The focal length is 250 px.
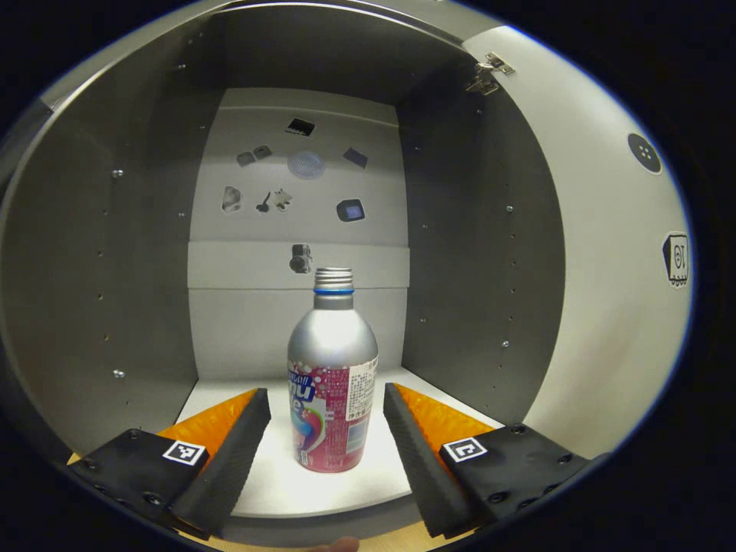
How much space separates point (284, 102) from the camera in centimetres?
33.6

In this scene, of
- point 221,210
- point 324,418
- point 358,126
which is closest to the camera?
point 324,418

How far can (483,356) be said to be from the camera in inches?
10.04

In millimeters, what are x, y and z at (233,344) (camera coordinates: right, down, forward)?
(-194, 116, 307)

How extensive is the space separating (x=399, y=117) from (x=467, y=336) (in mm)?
480

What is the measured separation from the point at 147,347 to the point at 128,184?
0.552 feet

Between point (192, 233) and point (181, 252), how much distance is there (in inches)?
1.96

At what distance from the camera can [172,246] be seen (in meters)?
0.22

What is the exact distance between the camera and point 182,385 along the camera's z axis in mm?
217

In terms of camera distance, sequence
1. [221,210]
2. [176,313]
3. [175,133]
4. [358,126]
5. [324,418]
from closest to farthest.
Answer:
1. [324,418]
2. [175,133]
3. [176,313]
4. [221,210]
5. [358,126]

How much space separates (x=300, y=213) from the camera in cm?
35.3

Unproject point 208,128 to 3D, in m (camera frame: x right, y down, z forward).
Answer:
(-0.247, -0.286, 0.270)

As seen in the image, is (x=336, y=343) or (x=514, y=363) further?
(x=514, y=363)

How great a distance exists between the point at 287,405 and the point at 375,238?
0.32 m

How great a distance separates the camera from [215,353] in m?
0.29

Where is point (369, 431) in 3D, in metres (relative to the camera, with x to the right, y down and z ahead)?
(0.011, 0.192, 0.220)

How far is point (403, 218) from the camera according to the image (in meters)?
0.42

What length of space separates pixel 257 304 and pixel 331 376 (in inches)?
9.56

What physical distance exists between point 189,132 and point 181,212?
0.431ft

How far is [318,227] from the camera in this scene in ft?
1.20

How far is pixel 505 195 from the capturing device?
22.9cm

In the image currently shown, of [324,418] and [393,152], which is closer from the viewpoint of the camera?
[324,418]

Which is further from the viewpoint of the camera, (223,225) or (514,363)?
(223,225)
